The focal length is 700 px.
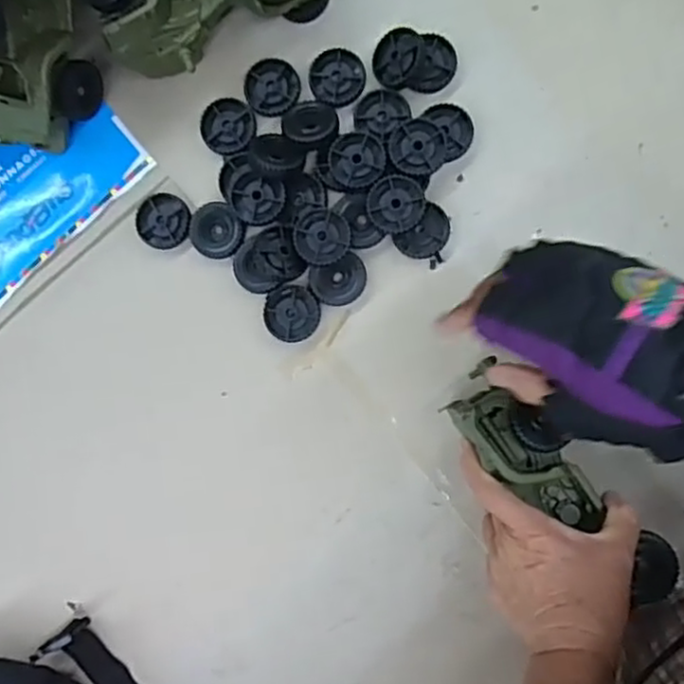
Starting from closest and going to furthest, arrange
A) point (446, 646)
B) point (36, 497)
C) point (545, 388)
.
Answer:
1. point (545, 388)
2. point (446, 646)
3. point (36, 497)

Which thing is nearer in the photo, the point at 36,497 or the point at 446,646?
the point at 446,646

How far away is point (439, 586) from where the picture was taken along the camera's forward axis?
54.0 cm

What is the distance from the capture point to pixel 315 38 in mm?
579

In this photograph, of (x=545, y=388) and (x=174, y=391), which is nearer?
(x=545, y=388)

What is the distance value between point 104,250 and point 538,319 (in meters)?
0.371

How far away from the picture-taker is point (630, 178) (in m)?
0.540

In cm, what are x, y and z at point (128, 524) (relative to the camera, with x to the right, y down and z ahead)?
(-17.6, 15.1, 58.0)

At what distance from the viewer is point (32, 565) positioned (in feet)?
1.964

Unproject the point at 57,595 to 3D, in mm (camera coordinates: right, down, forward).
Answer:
(-238, 212, 586)

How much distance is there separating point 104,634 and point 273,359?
0.852 feet

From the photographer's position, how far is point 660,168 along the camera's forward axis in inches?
21.13

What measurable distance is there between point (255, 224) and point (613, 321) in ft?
0.981

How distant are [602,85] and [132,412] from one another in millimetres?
457

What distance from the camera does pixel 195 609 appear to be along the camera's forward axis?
1.862 ft

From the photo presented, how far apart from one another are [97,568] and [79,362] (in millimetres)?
172

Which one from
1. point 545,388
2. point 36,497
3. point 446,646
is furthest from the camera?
point 36,497

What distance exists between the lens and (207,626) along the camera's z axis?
56.5cm

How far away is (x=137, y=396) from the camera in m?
0.579

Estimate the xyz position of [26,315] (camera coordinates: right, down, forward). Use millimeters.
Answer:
(-266, -23, 591)

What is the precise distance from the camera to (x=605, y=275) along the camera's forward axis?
377 mm

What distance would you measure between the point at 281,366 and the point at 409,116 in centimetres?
22.1
